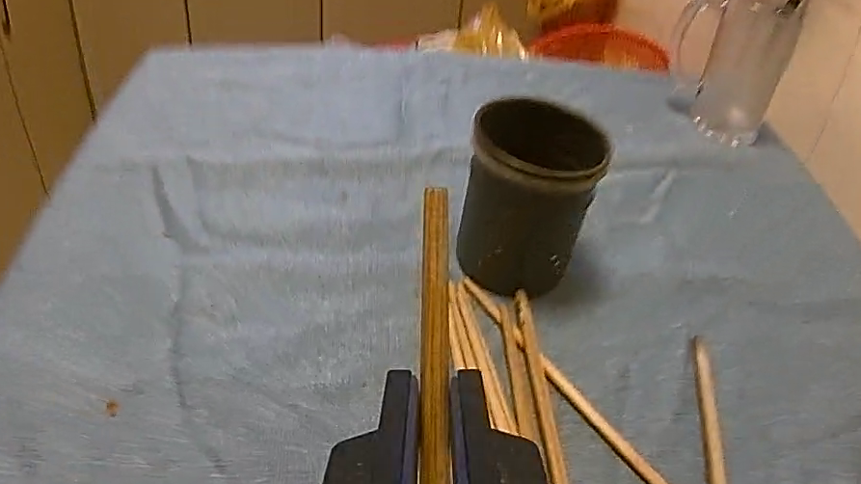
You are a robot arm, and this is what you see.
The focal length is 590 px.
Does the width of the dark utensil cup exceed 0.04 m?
yep
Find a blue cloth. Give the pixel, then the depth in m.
[266, 268], 0.367 m
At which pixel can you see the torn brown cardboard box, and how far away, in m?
I can't spot any torn brown cardboard box.
